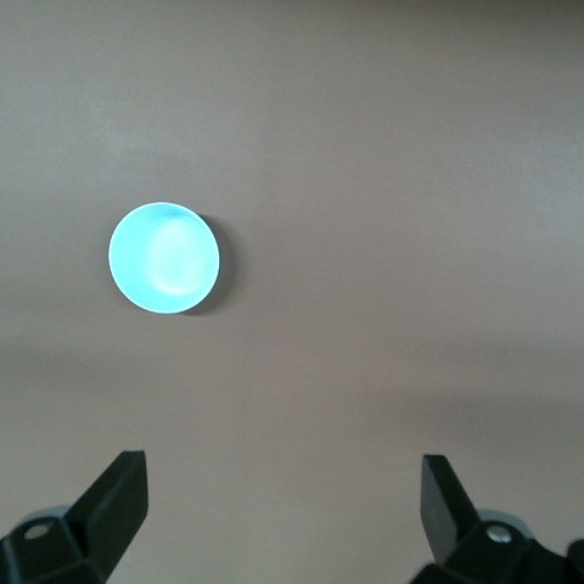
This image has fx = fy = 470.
Q1. What's the range from the camera to the light blue bowl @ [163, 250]?
1. 24.9 centimetres
2. 117.8 centimetres
3. 54.2 centimetres
4. 256.1 centimetres
A1. 3. 54.2 centimetres

Q2. how far left right up down to get on the light blue bowl
1. right by 16.5 centimetres; up by 6.6 centimetres
2. right by 16.5 centimetres; down by 6.6 centimetres
3. left by 16.5 centimetres; down by 6.6 centimetres
4. left by 16.5 centimetres; up by 6.6 centimetres
A2. 4. left by 16.5 centimetres; up by 6.6 centimetres

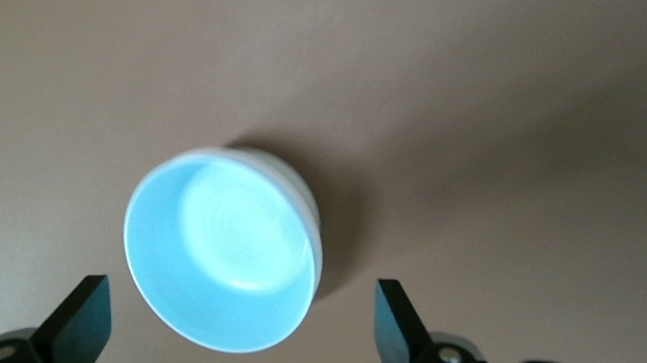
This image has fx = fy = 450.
Q3. What's the range from the camera to the light blue bowl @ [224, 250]?
1. 126.7 centimetres
2. 15.1 centimetres
3. 30.7 centimetres
4. 62.4 centimetres
A3. 3. 30.7 centimetres

